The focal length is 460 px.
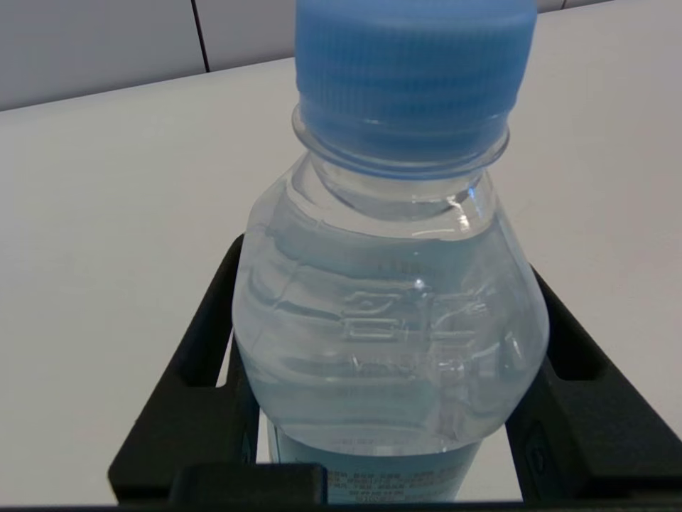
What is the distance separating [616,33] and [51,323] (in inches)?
23.14

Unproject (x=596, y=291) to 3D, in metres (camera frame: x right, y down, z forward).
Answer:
(0.149, 0.021, 0.267)

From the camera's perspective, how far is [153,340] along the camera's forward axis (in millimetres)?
240

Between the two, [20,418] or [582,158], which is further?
[582,158]

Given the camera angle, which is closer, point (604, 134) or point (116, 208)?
point (116, 208)

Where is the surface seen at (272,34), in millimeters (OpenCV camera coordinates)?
(-63, -203, 422)

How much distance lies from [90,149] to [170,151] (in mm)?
61

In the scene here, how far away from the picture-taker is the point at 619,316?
0.255 m

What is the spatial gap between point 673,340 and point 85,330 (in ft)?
1.039

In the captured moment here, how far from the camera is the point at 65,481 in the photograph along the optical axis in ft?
0.636

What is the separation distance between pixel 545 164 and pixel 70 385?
33.8 cm

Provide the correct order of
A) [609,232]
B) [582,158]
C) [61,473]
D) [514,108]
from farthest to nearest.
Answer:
[514,108] > [582,158] > [609,232] > [61,473]

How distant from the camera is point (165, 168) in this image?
332 millimetres

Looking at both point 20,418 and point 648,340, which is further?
point 648,340

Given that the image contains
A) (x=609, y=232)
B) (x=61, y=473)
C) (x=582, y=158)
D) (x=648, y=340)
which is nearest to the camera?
(x=61, y=473)

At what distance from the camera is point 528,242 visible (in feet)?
0.955

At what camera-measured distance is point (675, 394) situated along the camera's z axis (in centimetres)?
22.6

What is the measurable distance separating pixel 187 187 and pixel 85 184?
0.072m

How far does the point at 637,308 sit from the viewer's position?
0.259 m

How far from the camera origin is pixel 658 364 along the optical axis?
0.236m

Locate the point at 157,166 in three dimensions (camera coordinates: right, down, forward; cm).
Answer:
(-13.4, -6.6, 33.4)

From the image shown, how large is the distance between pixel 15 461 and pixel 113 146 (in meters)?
0.232

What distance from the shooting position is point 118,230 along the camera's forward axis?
0.291 meters
